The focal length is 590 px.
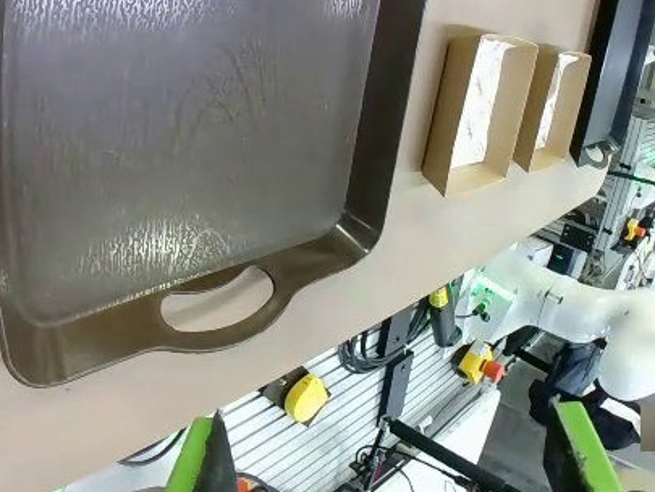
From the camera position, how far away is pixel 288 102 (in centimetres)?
34.9

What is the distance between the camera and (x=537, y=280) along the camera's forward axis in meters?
1.061

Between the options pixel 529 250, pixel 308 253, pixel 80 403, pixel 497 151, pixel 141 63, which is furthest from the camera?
pixel 529 250

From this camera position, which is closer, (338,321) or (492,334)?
(338,321)

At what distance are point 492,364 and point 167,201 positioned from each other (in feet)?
3.471

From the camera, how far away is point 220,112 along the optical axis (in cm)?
31.5

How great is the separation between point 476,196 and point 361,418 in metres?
0.495

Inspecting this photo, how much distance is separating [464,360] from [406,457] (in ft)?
0.896

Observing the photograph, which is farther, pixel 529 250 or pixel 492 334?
pixel 529 250

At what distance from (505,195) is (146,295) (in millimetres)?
483

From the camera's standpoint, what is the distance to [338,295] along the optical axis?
1.585 feet

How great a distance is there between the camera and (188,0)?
10.55 inches

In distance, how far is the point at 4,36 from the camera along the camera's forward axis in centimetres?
20.8

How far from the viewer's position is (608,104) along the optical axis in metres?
0.880

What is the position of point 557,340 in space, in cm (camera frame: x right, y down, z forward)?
(147.5, 62.2, 355.9)

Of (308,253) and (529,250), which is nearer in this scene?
(308,253)

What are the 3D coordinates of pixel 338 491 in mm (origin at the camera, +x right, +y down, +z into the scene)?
(12, 435, 981)

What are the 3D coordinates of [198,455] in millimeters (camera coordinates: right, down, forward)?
(-28, 44, 118)

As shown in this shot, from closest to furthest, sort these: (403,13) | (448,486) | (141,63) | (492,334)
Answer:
(141,63), (403,13), (492,334), (448,486)

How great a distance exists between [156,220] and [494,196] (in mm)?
449

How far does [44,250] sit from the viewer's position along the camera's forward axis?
0.864 ft

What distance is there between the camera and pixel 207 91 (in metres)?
0.301

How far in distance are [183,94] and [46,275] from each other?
0.115m
